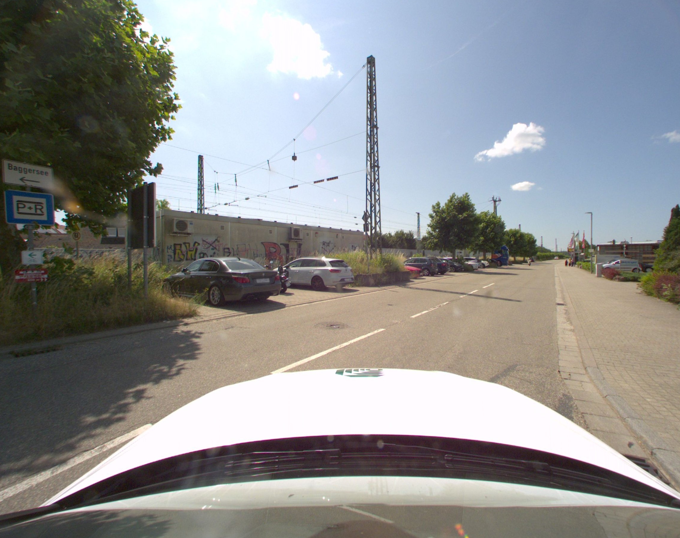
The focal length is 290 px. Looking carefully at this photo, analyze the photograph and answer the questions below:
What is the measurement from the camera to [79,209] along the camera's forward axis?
8.38 m

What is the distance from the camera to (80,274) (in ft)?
23.8

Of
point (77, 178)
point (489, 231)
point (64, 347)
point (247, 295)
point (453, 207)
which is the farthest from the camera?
point (489, 231)

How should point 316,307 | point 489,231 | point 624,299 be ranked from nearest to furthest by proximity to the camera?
point 316,307 < point 624,299 < point 489,231

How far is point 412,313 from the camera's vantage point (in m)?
7.97

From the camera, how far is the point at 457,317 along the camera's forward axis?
7.38 m

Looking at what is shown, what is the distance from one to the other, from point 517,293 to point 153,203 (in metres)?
13.5

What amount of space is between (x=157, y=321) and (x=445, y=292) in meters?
10.7

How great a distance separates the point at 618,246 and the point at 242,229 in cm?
9654

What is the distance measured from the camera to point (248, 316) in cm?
757

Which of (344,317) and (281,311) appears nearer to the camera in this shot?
(344,317)

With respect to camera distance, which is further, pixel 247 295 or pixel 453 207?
pixel 453 207

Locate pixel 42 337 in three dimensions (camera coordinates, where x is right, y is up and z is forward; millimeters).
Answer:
(-5155, -1171, 5377)

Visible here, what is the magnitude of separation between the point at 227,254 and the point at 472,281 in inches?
591

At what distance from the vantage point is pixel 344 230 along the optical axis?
74.9ft

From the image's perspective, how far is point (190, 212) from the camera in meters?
14.2

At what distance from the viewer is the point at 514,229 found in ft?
237

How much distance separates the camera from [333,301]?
398 inches

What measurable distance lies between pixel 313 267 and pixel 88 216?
755 centimetres

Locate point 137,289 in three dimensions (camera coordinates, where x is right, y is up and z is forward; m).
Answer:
(-4.93, -0.47, 7.38)

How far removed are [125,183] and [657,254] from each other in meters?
29.9

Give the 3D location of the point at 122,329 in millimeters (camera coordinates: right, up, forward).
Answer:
(-4381, -1192, 6147)

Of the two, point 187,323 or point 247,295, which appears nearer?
point 187,323
